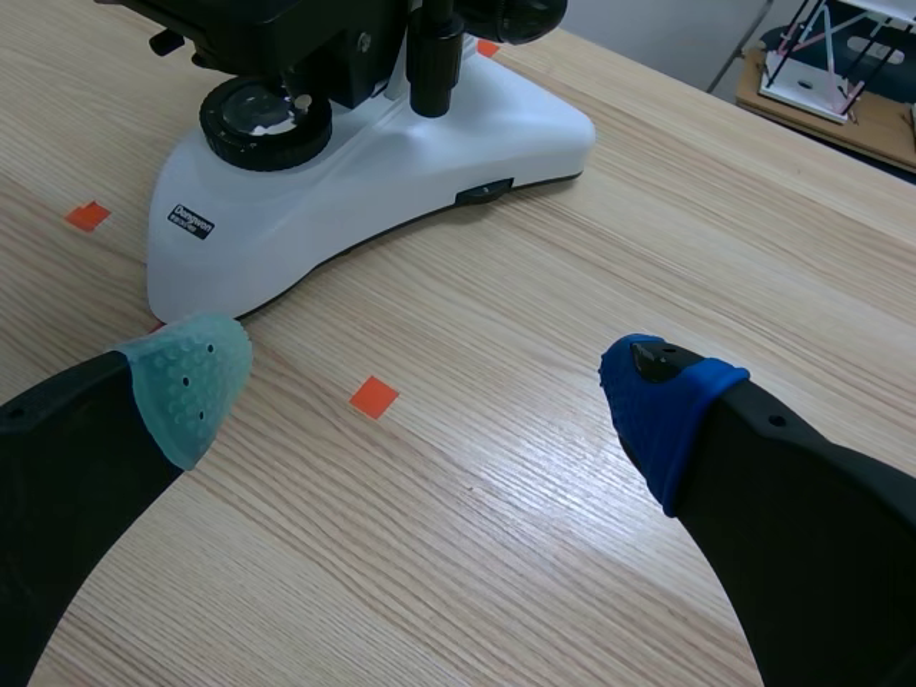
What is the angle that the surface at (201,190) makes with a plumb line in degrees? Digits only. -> 65
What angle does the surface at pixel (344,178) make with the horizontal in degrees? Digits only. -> 50
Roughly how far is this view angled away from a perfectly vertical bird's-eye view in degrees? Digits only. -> 30
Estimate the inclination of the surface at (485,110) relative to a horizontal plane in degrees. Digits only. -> 11
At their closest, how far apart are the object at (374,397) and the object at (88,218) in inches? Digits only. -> 8
